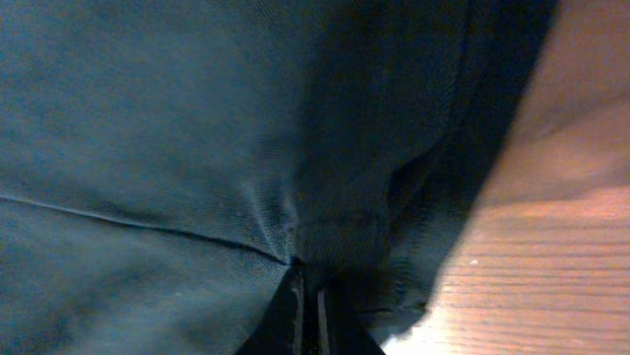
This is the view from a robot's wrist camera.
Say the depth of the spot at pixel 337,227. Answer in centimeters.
10.8 centimeters.
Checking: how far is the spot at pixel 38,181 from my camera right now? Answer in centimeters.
14.1 centimeters.
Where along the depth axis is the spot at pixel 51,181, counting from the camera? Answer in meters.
0.140 meters.
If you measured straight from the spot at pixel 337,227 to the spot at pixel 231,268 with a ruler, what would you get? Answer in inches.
2.0 inches.
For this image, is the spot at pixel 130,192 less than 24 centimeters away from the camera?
Yes.
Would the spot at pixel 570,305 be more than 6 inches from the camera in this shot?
No.
